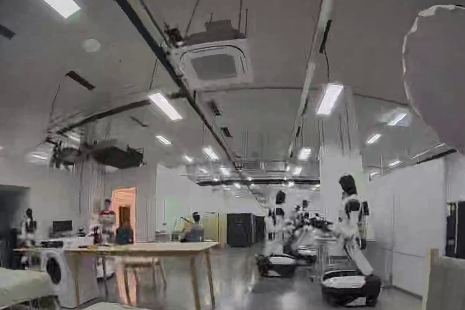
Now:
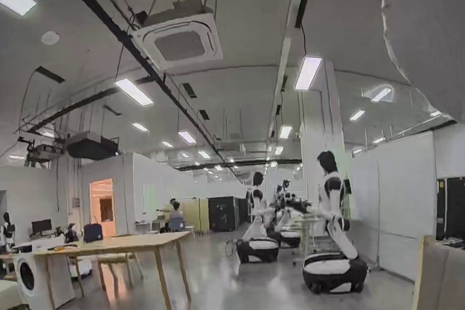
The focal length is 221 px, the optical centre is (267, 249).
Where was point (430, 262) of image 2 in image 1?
[435, 271]
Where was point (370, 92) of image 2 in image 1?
[386, 117]
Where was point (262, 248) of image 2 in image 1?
[282, 264]
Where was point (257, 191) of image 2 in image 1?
[279, 209]
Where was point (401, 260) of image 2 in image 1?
[412, 278]
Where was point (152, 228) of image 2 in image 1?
[172, 239]
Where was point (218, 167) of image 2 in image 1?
[236, 184]
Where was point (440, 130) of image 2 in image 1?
[451, 155]
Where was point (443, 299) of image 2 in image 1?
[446, 299]
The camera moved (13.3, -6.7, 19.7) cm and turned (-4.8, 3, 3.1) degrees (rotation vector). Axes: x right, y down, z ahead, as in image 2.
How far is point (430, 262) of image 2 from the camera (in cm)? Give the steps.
Same point in image 1: (435, 271)
Lens distortion: too large to triangulate
Depth by eye ~ 75.1 cm
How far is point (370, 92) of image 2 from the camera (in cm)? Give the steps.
Same point in image 1: (386, 117)
Lens distortion: too large to triangulate
Depth by eye ~ 569.4 cm
